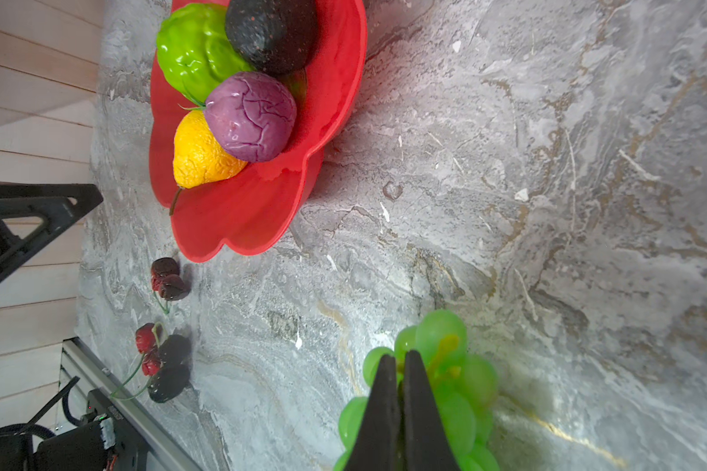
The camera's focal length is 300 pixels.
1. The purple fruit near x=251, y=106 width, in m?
0.058 meters.
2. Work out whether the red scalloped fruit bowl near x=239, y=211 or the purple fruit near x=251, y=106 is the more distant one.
The red scalloped fruit bowl.
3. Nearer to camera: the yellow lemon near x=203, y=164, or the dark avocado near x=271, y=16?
The dark avocado.
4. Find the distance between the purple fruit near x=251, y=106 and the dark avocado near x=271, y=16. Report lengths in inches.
2.1 inches.
